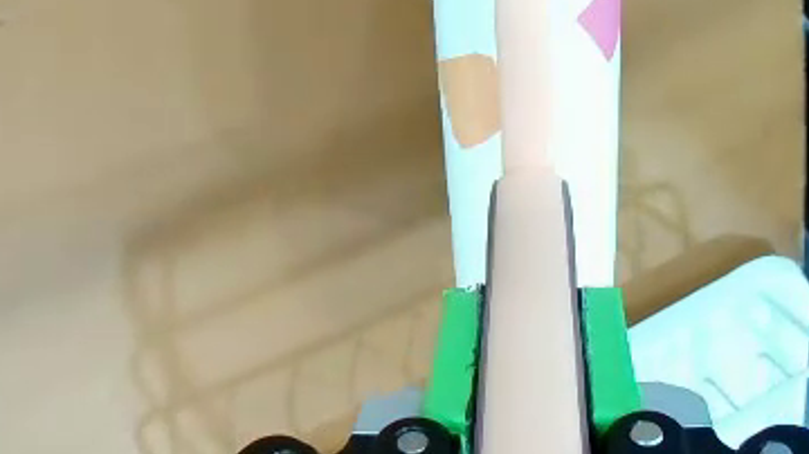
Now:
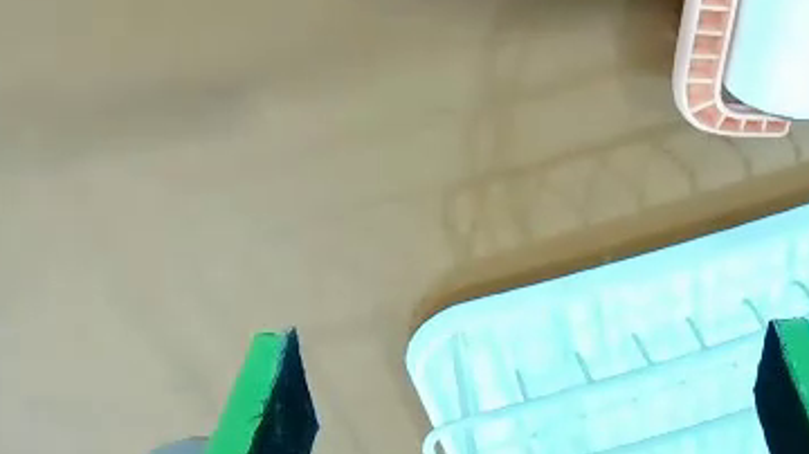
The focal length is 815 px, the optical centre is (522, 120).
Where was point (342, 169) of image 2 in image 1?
[19, 416]
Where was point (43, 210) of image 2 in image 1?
out of view
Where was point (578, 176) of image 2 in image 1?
[273, 389]
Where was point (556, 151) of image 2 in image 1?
[239, 369]
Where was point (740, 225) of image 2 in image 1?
hidden
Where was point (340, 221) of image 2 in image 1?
out of view
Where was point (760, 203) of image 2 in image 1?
hidden
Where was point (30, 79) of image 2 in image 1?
out of view
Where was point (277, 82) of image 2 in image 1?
out of view
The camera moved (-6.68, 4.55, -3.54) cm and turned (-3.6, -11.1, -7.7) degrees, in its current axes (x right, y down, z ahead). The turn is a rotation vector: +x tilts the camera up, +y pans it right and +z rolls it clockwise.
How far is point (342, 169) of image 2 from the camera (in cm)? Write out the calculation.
In image 1: (19, 416)
Lens distortion: too large to triangulate
Depth by eye ≈ 29.6 cm
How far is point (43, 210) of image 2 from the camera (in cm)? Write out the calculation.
In image 1: out of view, so can't triangulate
Depth by eye ≈ 27.7 cm
